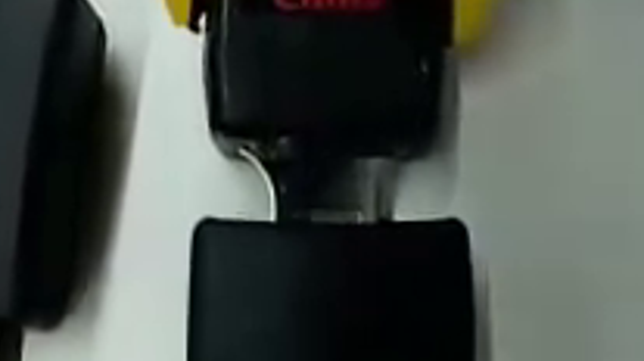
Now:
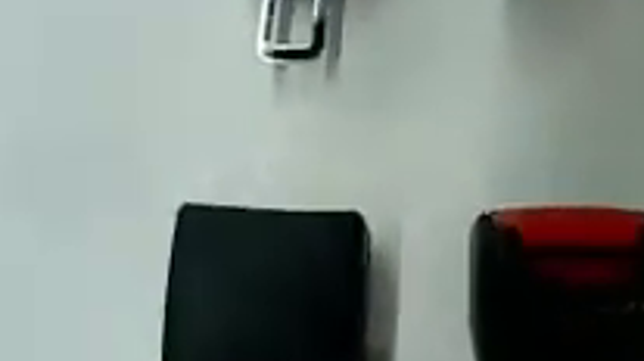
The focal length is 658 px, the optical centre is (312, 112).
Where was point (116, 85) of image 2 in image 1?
out of view
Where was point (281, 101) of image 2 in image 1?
out of view
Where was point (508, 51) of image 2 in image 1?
out of view
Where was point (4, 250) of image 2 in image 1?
out of view
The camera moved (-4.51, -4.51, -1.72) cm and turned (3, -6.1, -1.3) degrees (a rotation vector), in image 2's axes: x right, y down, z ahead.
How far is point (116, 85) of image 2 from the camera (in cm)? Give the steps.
Match in image 1: out of view, so can't triangulate
Estimated depth: about 22.6 cm
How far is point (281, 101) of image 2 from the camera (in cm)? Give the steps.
Match in image 1: out of view, so can't triangulate
Estimated depth: about 21.7 cm
